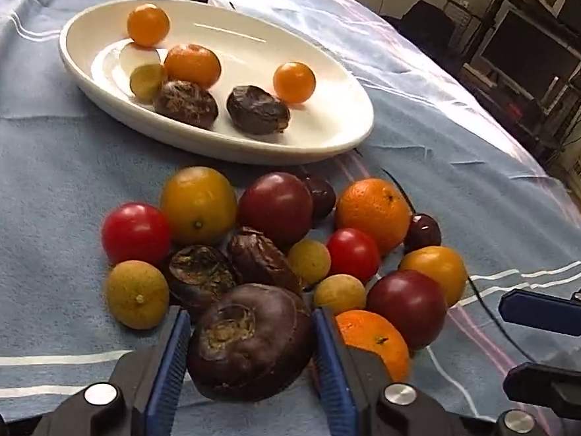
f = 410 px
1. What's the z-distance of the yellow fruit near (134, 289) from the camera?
0.15 metres or so.
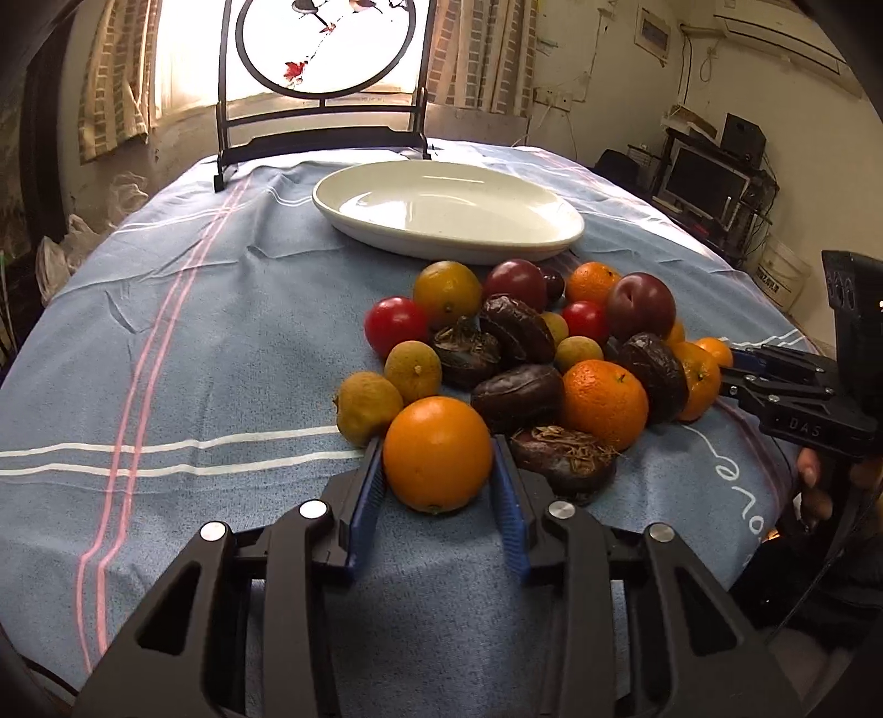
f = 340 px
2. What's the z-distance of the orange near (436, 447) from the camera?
0.10 metres or so.
